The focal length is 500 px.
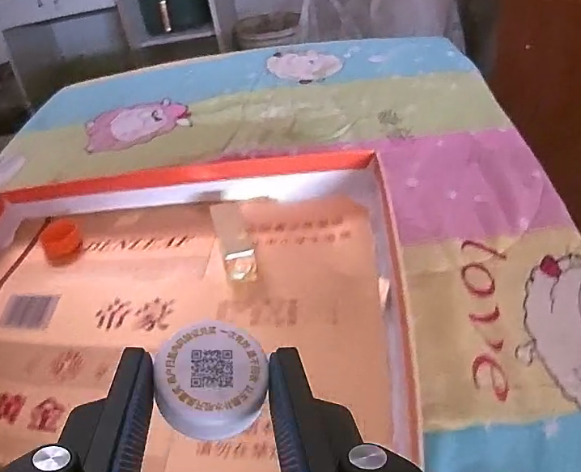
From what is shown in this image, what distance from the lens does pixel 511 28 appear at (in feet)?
2.888

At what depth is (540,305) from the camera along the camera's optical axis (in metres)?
0.258

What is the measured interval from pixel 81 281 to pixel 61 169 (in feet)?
0.614

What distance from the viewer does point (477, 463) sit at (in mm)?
196

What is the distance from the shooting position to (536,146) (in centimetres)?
87.7

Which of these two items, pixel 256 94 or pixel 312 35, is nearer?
pixel 256 94

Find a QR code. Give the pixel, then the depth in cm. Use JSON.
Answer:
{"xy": [212, 376], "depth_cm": 11.6}

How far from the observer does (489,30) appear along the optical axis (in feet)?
4.503

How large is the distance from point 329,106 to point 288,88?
64 millimetres

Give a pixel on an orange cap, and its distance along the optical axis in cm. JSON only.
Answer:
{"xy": [62, 240], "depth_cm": 33.1}

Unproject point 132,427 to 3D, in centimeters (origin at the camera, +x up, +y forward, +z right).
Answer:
(-3.7, 8.8, -3.0)

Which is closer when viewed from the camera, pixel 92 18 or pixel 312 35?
pixel 312 35

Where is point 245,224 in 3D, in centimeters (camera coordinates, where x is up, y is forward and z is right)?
(0.8, 33.4, -3.0)

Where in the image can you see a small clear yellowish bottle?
(236, 250)

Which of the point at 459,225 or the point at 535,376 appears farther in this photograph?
the point at 459,225

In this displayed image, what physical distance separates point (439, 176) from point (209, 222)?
172 millimetres

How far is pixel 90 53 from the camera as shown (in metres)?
1.894

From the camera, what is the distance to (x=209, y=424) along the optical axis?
0.358ft

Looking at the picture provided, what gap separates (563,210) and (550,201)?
0.012m

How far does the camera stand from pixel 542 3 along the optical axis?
0.722 meters
